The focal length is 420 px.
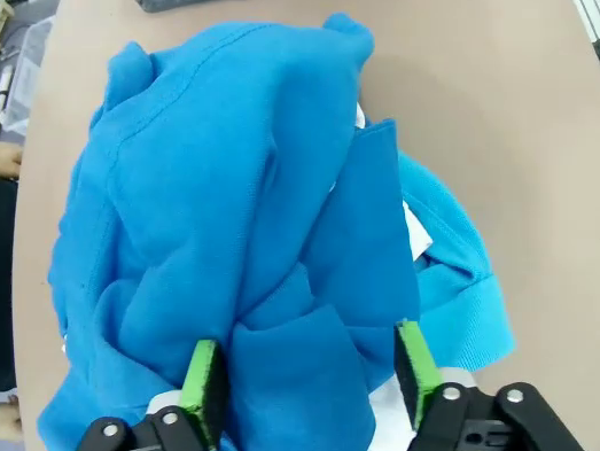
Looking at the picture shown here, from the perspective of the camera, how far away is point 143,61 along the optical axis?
18.0 centimetres

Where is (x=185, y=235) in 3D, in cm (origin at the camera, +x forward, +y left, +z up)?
(13.8, 3.9, -0.4)

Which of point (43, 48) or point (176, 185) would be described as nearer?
point (176, 185)

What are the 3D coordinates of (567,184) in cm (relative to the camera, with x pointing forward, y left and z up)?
(28.9, -21.8, 3.4)

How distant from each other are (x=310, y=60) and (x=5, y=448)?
1945 millimetres

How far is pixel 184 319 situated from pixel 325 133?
0.087m

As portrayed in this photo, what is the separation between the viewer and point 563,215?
286mm

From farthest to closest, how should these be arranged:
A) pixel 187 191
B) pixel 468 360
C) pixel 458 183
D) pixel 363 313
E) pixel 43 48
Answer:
pixel 43 48
pixel 458 183
pixel 468 360
pixel 363 313
pixel 187 191

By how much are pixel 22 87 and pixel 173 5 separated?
5.003 feet

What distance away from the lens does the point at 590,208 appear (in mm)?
283

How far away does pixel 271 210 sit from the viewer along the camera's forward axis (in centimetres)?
14.8

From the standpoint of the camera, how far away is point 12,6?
64.59 inches

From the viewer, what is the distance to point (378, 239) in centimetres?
17.1

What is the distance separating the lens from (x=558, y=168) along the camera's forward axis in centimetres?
29.3

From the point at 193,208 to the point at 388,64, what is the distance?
0.259m

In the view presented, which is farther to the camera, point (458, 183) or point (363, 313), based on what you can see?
point (458, 183)

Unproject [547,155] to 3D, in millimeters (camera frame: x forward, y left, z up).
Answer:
(296, -203, 58)

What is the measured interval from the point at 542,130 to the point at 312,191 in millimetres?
254

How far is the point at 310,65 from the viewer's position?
157 millimetres

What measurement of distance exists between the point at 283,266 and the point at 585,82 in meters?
0.342

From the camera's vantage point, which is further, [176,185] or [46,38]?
[46,38]

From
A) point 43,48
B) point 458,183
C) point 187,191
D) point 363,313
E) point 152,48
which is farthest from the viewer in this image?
point 43,48

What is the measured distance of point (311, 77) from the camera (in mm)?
157
